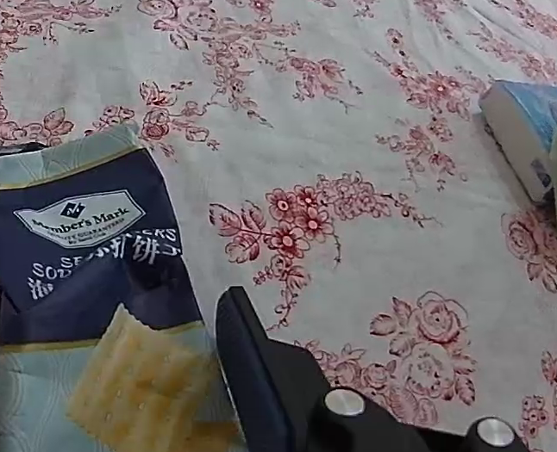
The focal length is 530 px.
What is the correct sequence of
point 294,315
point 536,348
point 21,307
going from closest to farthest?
1. point 21,307
2. point 294,315
3. point 536,348

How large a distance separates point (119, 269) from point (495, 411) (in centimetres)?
11.9

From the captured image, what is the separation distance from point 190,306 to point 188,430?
27 mm

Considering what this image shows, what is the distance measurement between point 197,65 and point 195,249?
0.08 m

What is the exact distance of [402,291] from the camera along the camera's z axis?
0.525 feet

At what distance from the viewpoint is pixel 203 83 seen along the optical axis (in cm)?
18.4

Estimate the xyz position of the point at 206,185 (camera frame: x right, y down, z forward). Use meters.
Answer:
(-0.022, -0.012, 0.159)

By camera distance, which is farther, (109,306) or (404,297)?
(404,297)

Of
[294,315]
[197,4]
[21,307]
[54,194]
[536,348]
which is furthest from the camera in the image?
[197,4]

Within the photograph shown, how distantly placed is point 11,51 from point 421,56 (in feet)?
0.60

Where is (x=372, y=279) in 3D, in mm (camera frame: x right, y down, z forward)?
(29, 16, 158)

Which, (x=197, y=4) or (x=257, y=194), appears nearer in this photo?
(x=257, y=194)

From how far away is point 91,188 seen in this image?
0.12 meters

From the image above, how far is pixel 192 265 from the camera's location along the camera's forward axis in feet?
0.47

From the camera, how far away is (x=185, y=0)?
212mm

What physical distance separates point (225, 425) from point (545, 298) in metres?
0.14

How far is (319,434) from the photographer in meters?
0.08

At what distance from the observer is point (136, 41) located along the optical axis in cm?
18.6

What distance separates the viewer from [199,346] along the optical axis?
4.20 inches

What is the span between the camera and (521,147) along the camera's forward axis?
205 millimetres

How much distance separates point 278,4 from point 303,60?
40 mm

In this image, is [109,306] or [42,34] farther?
[42,34]

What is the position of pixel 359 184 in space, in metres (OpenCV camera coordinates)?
(0.028, -0.013, 0.179)
